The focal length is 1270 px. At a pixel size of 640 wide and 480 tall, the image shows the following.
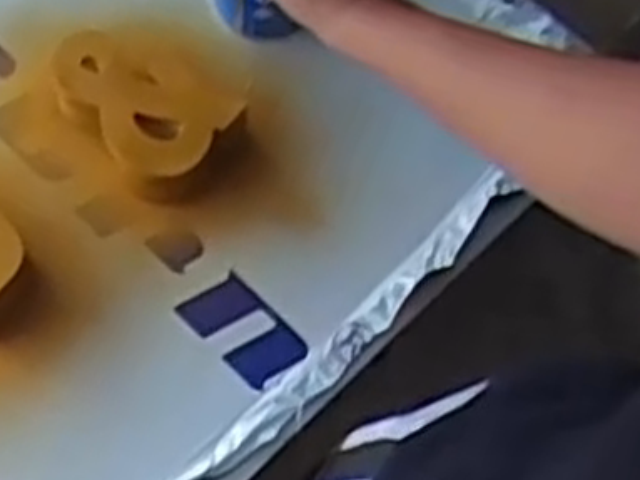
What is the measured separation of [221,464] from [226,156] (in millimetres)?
192

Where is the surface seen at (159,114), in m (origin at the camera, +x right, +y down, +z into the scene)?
(-0.095, -0.074, 0.746)

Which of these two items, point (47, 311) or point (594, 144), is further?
point (47, 311)

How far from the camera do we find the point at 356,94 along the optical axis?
811mm

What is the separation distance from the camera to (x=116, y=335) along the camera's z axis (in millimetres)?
732

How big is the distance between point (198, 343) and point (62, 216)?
11.6cm

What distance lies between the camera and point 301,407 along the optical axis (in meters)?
0.719

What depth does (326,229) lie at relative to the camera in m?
0.776

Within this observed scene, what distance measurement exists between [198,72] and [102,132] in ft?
0.231

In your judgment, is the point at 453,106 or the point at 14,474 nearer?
the point at 453,106

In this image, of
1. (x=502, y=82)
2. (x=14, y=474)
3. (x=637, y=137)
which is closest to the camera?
(x=637, y=137)

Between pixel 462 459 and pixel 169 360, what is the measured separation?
0.257m

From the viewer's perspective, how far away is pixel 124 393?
0.720 metres

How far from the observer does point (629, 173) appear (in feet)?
1.750

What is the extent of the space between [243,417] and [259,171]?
161 millimetres

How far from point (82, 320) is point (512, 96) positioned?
293 millimetres

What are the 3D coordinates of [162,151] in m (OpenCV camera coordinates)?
(-0.091, -0.051, 0.729)

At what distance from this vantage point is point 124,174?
0.758 metres

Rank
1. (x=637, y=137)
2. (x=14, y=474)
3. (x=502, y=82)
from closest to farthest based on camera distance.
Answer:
(x=637, y=137), (x=502, y=82), (x=14, y=474)

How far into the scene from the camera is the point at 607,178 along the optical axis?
0.542 m

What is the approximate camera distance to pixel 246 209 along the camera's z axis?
78.2cm

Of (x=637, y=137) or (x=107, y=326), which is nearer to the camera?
(x=637, y=137)

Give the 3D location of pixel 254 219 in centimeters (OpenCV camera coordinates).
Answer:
(-4.0, -1.2, 77.3)
